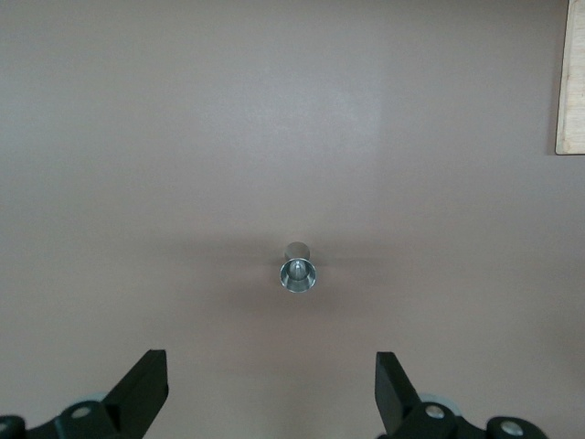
(1) I need to know: is point 528,20 over 1000 millimetres from the camera? Format: JSON
Solution: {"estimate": false}
(2) Point 382,270 is how far from the camera (millimeters)? No need to be exact. Format: JSON
Solution: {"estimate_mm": 583}
(3) please estimate depth for point 148,231
Report lengths in millimeters. No need to be exact. Format: JSON
Solution: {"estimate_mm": 566}
